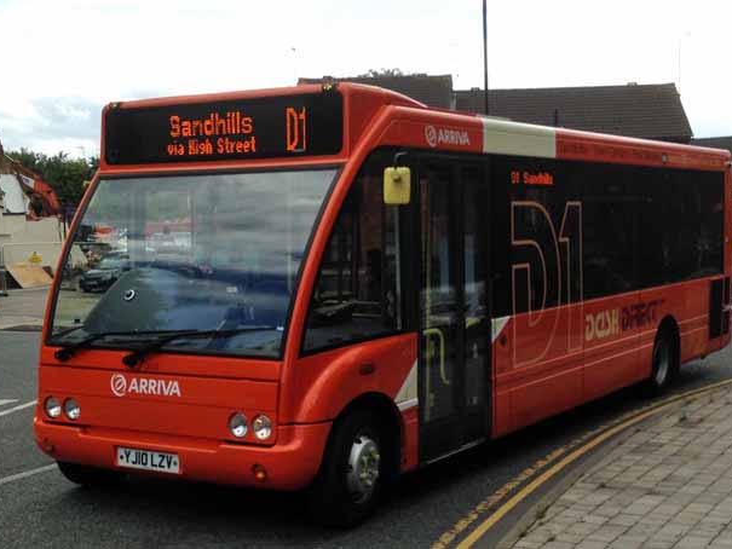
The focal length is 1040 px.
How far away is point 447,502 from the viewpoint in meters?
7.06

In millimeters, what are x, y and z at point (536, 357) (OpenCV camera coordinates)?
(1412, 686, 8557)

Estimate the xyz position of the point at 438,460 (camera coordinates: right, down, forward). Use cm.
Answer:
(51, 130, 727)

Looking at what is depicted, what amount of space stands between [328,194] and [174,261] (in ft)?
3.63

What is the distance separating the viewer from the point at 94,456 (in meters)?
6.53

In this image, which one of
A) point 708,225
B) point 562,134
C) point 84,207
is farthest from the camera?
point 708,225

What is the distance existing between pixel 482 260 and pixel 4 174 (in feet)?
189

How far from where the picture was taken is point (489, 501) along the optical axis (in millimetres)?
7073

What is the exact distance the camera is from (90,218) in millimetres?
6999

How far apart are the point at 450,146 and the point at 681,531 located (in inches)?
123

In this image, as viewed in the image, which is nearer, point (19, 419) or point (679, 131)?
point (19, 419)

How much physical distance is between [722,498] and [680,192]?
5.86 metres

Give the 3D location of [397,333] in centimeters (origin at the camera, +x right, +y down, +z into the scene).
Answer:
(21, 38, 679)

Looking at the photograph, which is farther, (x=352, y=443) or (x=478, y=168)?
(x=478, y=168)

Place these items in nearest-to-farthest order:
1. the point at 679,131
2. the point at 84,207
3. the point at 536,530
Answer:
the point at 536,530 → the point at 84,207 → the point at 679,131

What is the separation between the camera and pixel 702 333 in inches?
480

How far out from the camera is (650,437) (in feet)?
27.6

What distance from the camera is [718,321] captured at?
1257 cm

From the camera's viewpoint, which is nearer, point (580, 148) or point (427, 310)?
point (427, 310)

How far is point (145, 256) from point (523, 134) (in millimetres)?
3396

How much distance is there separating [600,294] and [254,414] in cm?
473

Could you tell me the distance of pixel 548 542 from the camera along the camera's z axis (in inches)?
219

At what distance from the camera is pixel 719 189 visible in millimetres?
12667
